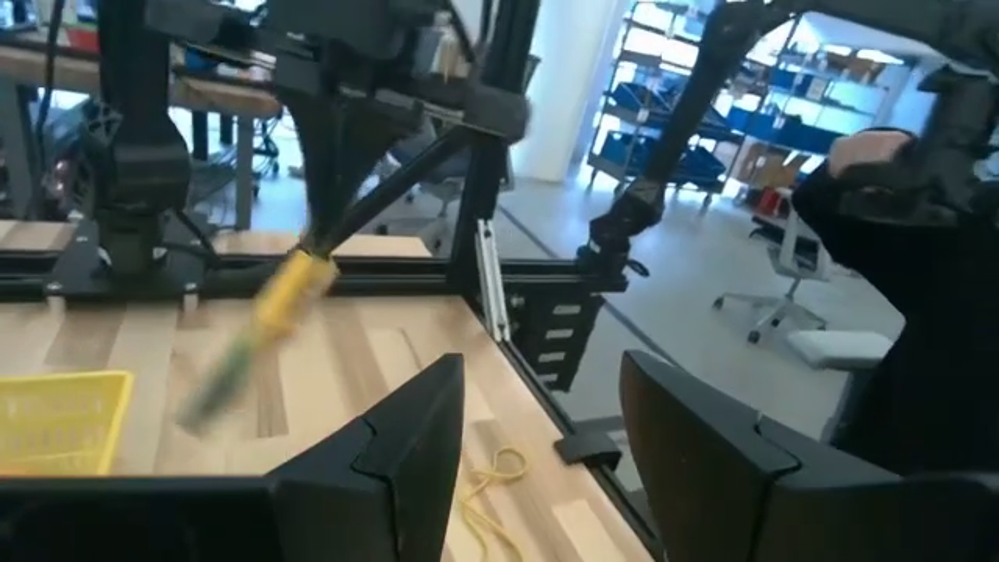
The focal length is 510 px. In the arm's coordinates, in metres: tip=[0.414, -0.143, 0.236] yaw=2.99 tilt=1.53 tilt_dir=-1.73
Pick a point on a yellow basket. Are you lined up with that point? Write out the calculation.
Yellow basket: pixel (60, 408)
Spot straight below the gripper: below the image
Offset right in the image ≈ -0.265 m
Offset up in the image ≈ 0.174 m
Image right, in the arm's axes = (cos(yaw), sin(yaw)) = (cos(2.99), sin(2.99)) = (-0.989, 0.151)
Image up, in the arm's axes = (-sin(yaw), cos(yaw)) = (-0.151, -0.989)
Move = offset right · image right + offset up · image up = -0.265 · (-0.989, 0.151) + 0.174 · (-0.151, -0.989) = (0.236, -0.212) m
Goal = tip + move = (0.414, -0.143) + (0.236, -0.212) = (0.650, -0.355) m
Length of the move = √(0.236² + (-0.212)²) = 0.317 m
Lined up (within 0.02 m)? 0.317 ≥ 0.02, so no
